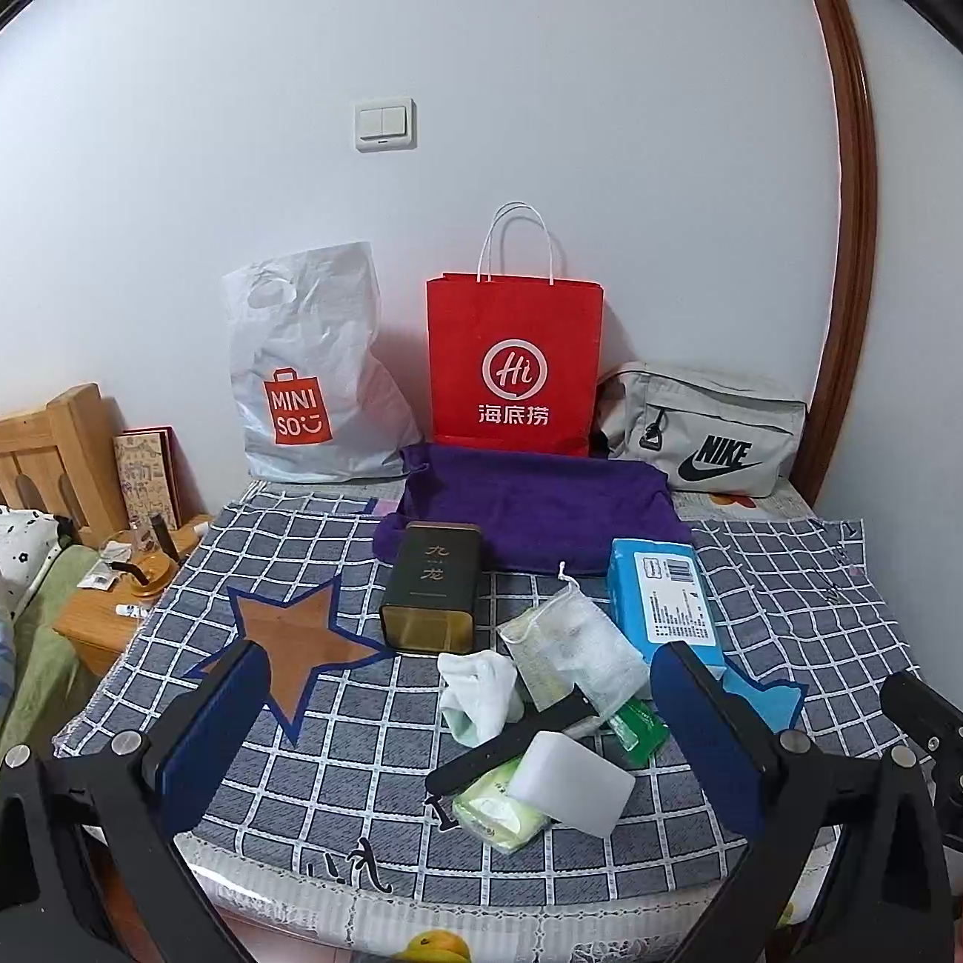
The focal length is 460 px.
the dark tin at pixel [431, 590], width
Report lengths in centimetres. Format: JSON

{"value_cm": 8.0}

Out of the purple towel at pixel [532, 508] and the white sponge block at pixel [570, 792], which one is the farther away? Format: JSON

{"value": "purple towel"}

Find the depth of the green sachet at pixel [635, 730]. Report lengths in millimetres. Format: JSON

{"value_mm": 299}

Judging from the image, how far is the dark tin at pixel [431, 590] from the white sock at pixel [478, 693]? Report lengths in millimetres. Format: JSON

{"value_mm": 101}

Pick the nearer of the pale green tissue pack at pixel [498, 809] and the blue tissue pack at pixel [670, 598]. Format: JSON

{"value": "pale green tissue pack"}

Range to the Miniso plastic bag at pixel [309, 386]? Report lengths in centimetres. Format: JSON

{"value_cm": 51.4}

